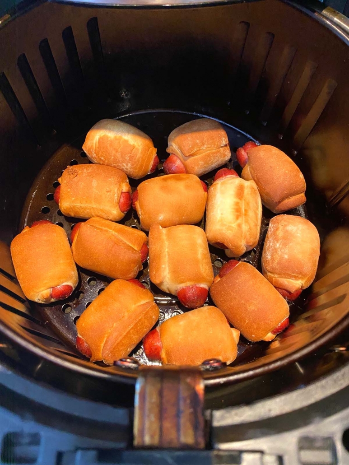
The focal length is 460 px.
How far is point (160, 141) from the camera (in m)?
0.412
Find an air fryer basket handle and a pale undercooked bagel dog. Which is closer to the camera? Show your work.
Air fryer basket handle: pixel (169, 408), depth ~ 23.0 cm
Pale undercooked bagel dog: pixel (193, 339), depth ~ 31.2 cm
Depths: 23.0 < 31.2
Closer to the camera: air fryer basket handle
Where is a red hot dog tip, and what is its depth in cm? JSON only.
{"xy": [152, 345], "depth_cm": 32.2}
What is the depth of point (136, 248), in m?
0.342
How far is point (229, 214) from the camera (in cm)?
34.2
